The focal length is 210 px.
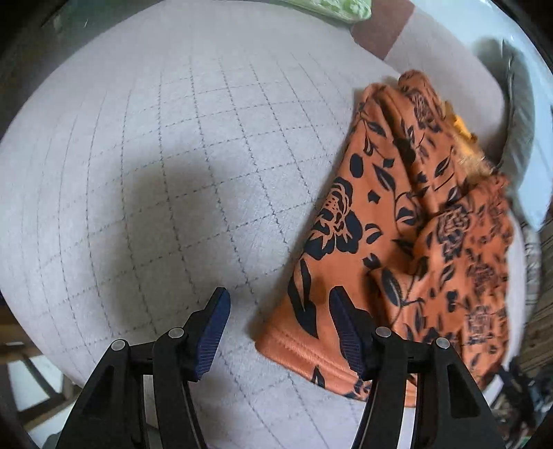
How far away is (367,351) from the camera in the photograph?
0.204 ft

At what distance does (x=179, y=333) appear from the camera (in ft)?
0.22
